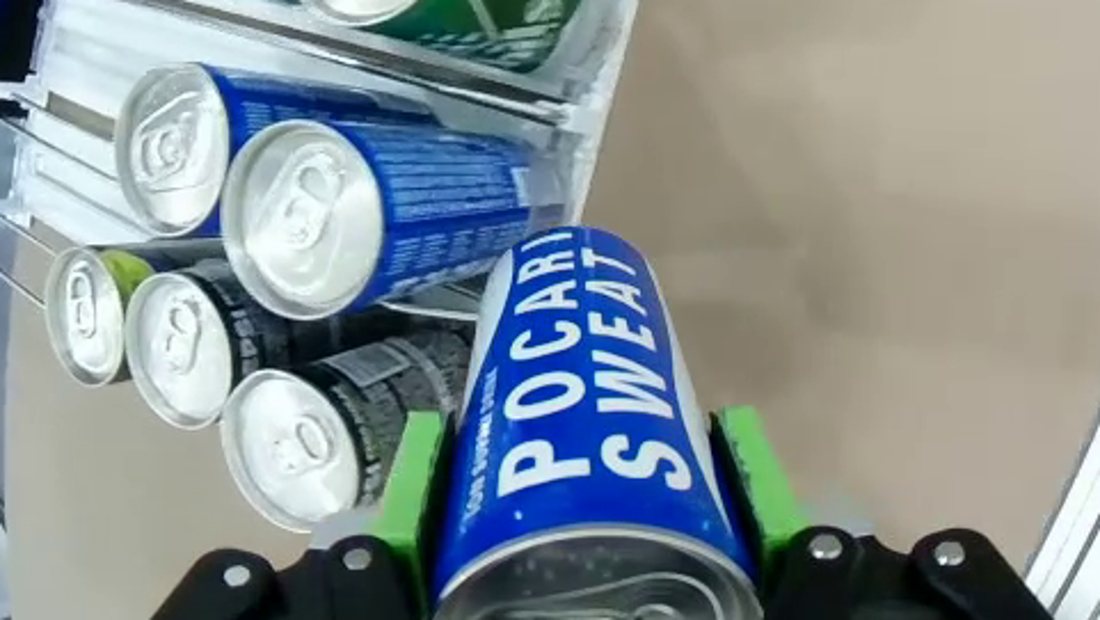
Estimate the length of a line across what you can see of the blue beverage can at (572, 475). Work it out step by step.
True span: about 4.2 cm
Opposite edges: (448, 481), (715, 469)
Span in pixels = sqrt((715 - 448)^2 + (481 - 469)^2) = 267 px
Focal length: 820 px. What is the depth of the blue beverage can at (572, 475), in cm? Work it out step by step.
Distance = focal length * true span / span in pixels = 820 * 4.2 / 267 = 12.9 cm
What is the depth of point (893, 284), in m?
0.294
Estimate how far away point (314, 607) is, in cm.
9.6
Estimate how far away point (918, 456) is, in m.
0.294
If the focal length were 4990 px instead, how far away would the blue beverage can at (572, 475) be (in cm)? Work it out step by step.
Distance = focal length * true span / span in pixels = 4990 * 4.2 / 267 = 78.5 cm
